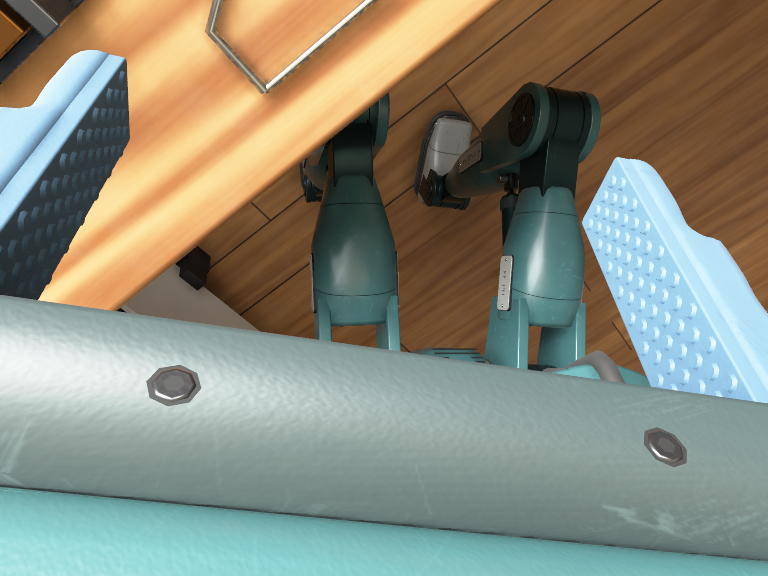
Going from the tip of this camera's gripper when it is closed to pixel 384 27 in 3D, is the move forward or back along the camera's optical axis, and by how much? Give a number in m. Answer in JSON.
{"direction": "forward", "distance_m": 0.319}

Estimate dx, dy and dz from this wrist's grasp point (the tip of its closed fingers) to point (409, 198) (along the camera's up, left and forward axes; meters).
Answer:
(0.164, -0.058, 1.254)

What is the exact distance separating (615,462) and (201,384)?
0.042 metres

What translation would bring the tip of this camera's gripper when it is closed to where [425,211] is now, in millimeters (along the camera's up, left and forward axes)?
(138, -94, 1280)

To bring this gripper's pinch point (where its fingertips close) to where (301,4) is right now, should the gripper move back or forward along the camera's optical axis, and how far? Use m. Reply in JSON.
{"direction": "forward", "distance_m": 0.301}

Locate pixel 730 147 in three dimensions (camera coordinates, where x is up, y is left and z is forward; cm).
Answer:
(32.2, -79.4, 146.5)

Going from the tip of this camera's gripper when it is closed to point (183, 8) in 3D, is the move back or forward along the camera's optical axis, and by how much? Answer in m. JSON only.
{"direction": "forward", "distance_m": 0.290}

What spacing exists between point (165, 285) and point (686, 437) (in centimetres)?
124.6

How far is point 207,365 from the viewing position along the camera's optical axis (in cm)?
6.2

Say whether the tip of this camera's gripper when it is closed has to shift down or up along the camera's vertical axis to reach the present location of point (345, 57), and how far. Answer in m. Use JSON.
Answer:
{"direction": "up", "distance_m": 0.139}

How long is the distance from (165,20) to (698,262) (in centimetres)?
42.3

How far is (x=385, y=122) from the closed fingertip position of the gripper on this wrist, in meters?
0.688

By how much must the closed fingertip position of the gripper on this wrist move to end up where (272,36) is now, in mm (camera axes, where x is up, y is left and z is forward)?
(148, 78, 310)

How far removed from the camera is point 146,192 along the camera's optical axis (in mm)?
512

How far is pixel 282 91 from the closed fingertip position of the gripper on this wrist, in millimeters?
361

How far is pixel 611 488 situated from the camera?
6.2 centimetres

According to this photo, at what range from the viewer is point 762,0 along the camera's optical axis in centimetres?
127.5

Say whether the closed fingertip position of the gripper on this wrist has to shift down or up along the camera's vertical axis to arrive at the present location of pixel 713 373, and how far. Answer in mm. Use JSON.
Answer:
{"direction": "down", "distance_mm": 47}

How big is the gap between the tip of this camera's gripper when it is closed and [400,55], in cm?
36.2

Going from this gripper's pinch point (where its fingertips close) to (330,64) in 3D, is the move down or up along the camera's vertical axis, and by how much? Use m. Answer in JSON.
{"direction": "up", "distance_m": 0.134}
